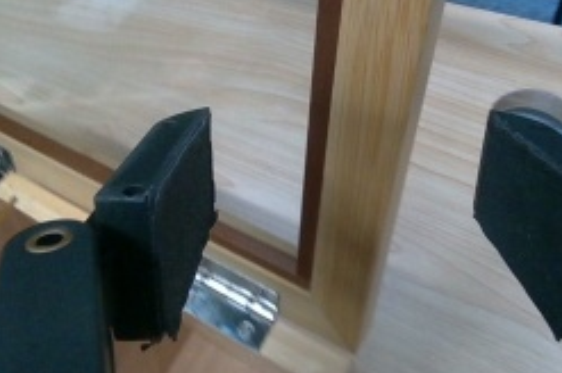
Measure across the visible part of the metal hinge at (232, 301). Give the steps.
Actual span ≈ 1.9 cm
Edges: (219, 329), (245, 276)
Span in the image = √((245 − 219)² + (329 − 276)²) = 59 px
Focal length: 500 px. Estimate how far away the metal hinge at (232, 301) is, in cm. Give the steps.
Depth = focal length × actual span ÷ span in the image = 500 × 1.9 ÷ 59 = 16.1 cm
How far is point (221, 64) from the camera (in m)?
0.343
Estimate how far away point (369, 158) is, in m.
0.115
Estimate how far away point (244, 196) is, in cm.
27.5
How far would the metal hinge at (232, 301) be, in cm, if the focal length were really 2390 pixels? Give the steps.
Depth = focal length × actual span ÷ span in the image = 2390 × 1.9 ÷ 59 = 77.0 cm
